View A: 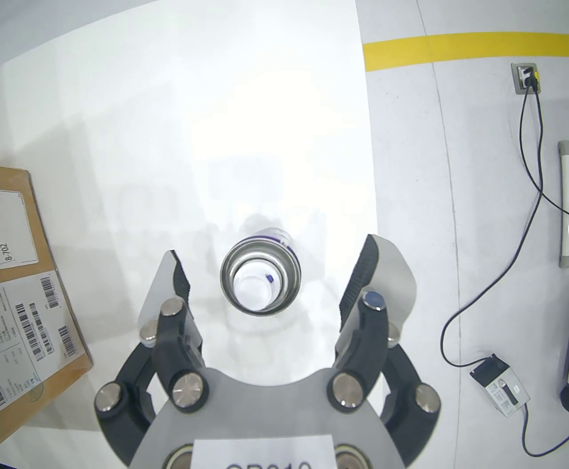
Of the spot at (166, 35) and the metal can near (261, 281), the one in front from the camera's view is the metal can near (261, 281).
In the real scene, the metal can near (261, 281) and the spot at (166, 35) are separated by 24.2 cm, point to point.
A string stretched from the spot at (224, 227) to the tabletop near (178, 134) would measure 9.6 cm.
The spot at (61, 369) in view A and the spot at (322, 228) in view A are 30.2 cm apart.
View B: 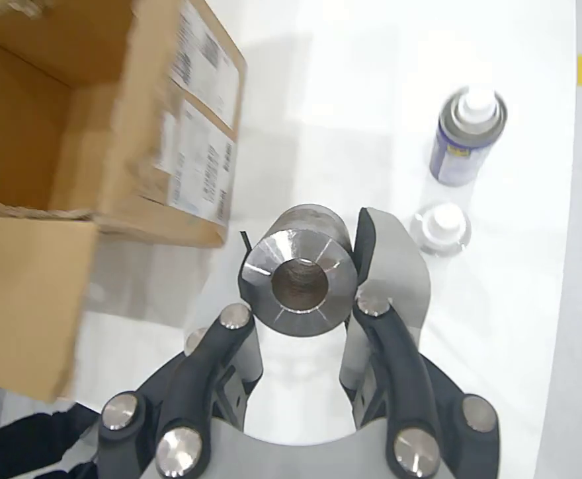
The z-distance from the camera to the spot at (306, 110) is 35.7 cm.
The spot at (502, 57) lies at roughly 28.6 cm from the camera.
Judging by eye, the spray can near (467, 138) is 20.6 cm from the camera.
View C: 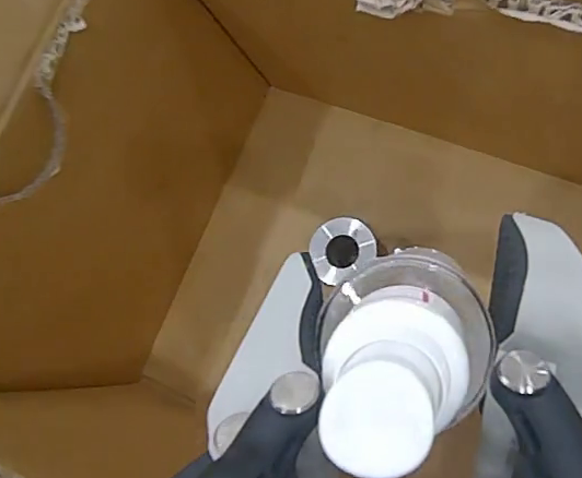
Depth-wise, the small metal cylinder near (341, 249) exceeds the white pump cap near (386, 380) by 21.5 cm.
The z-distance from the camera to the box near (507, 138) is 28.2 cm.
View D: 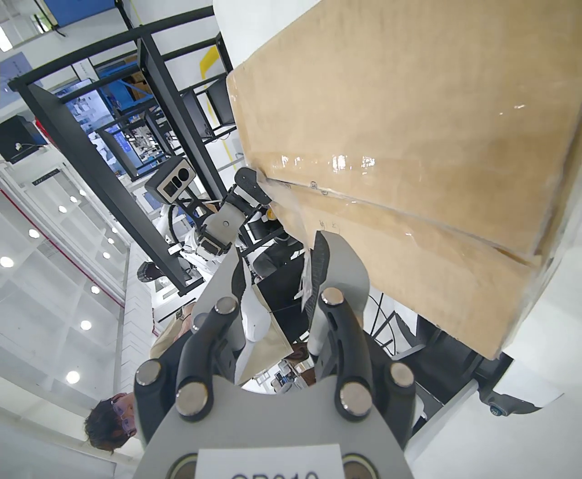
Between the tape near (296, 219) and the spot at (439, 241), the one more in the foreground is the spot at (439, 241).
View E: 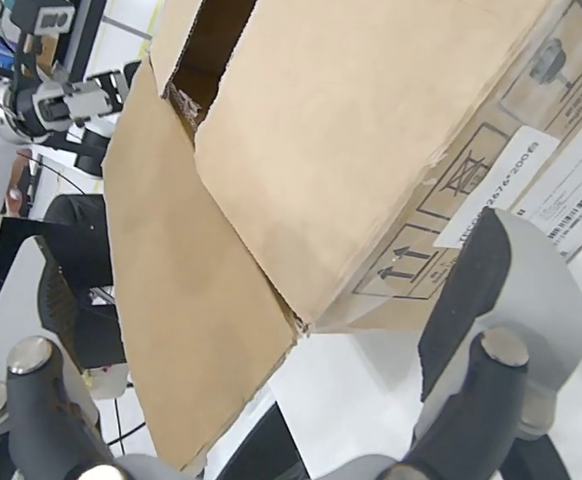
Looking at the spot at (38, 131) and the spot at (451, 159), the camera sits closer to the spot at (451, 159).
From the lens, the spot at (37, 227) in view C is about 27.5 cm away.
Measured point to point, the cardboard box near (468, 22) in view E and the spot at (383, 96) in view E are 3.3 cm apart.
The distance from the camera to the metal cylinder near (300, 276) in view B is 10.5 cm.
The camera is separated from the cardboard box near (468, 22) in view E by 11.3 cm.
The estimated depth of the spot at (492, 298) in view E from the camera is 8.2 cm.
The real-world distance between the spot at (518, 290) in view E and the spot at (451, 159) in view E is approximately 5.5 cm.
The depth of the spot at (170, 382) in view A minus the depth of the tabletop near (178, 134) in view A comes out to -13.3 cm.
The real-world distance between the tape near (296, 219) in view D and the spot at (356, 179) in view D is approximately 15.3 cm.
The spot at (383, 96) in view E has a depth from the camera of 13.4 cm.
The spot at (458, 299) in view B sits 28.0 cm from the camera.
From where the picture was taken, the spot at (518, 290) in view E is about 8.2 cm away.
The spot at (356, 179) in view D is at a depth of 16.0 cm.
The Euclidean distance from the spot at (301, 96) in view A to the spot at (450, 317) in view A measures 92.9 cm.
